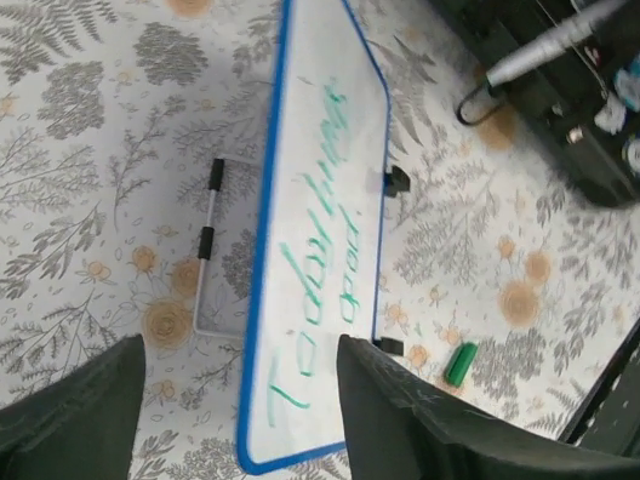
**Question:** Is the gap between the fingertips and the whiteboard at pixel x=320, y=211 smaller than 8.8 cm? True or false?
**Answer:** False.

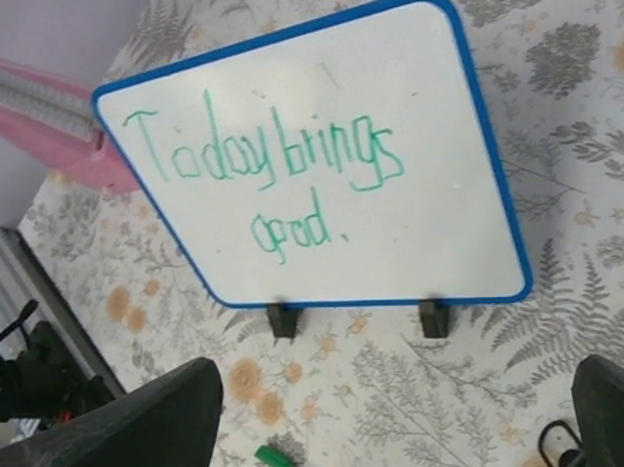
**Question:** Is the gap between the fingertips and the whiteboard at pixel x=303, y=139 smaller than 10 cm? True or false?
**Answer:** False.

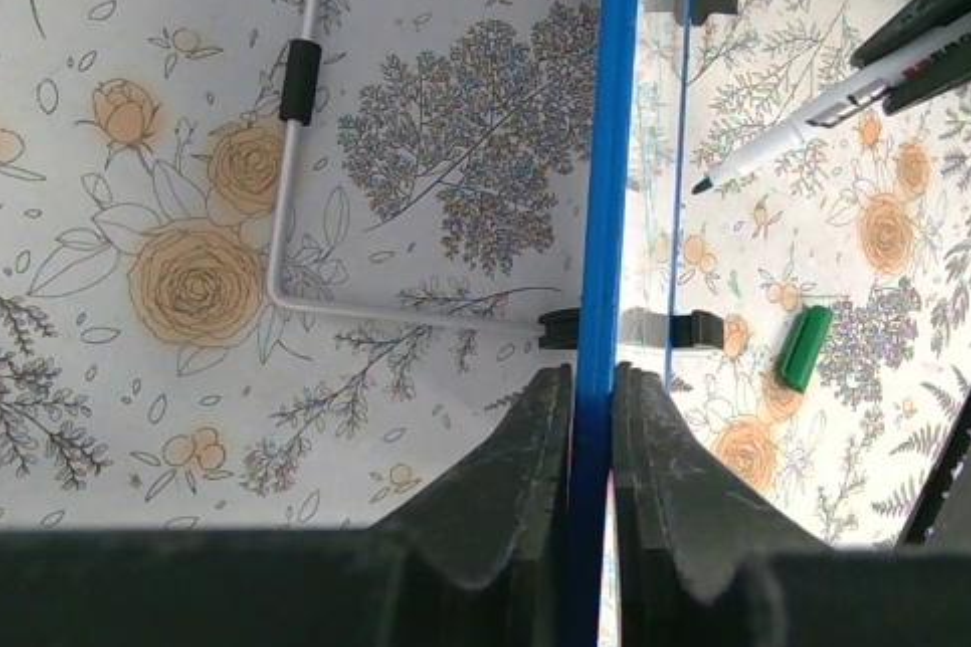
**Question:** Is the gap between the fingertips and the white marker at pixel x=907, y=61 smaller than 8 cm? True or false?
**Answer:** False.

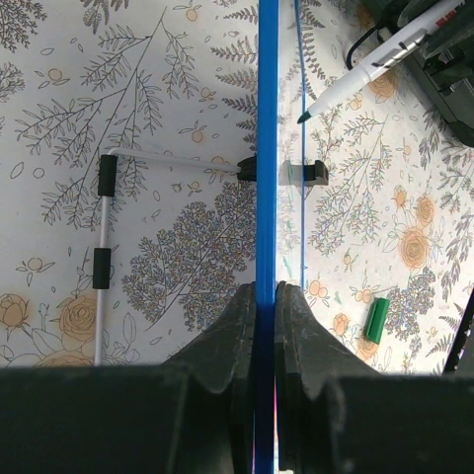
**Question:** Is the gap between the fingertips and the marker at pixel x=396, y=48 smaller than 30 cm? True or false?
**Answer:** True.

